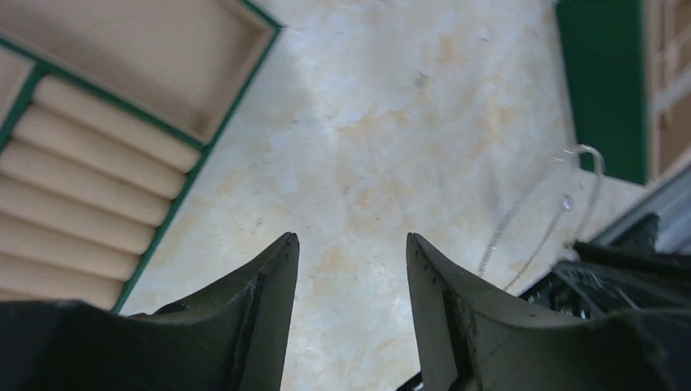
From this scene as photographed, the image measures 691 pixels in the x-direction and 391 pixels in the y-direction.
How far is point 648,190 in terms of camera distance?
1.434 ft

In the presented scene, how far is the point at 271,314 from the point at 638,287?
22.1 centimetres

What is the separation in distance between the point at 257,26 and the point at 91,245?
128mm

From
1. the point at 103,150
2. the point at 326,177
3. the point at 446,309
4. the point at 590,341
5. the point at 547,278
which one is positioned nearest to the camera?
the point at 590,341

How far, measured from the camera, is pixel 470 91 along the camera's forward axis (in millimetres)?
254

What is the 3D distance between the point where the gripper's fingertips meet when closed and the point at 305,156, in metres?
0.082

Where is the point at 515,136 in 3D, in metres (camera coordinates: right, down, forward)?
(0.137, -0.049, 0.293)

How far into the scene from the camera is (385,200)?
25.3 centimetres

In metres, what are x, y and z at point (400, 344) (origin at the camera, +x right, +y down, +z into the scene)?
(0.044, 0.134, 0.316)

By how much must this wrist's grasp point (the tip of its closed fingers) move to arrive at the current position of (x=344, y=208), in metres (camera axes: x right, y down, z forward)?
(-0.005, -0.011, 0.089)

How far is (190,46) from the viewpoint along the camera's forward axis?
16.5 cm

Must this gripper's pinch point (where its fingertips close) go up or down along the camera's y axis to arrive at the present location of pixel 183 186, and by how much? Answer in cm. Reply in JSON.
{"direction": "up", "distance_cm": 2.3}

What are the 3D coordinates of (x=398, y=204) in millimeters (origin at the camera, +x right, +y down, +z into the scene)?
(35, 7, 260)

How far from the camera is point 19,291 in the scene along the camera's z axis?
153mm

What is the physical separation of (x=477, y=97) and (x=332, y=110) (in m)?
0.116

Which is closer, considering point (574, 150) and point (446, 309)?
point (446, 309)

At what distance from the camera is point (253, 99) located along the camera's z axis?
7.42 inches

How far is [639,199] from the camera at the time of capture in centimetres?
43.6

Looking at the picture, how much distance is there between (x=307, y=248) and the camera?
0.236 m

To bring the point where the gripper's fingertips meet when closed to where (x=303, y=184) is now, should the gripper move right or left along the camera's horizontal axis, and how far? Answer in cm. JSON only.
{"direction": "left", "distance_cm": 3.0}

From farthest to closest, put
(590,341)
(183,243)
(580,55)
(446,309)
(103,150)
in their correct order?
(580,55)
(183,243)
(103,150)
(446,309)
(590,341)

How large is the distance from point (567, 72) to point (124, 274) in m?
0.346

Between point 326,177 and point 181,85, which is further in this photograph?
point 326,177

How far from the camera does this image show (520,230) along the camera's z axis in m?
0.342

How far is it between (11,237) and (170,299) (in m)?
0.082

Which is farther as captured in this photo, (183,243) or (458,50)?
(458,50)

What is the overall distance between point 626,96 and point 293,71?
252 mm
